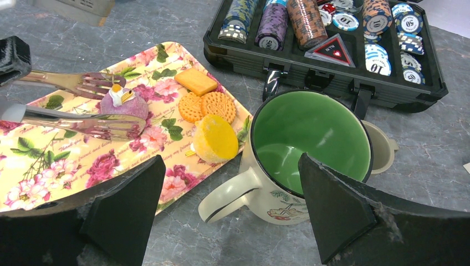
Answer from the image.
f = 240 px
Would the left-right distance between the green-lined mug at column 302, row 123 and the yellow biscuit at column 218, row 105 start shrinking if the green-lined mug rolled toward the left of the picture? yes
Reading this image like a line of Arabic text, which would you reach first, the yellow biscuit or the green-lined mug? the green-lined mug
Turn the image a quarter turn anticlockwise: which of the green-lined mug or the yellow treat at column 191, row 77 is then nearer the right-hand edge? the green-lined mug
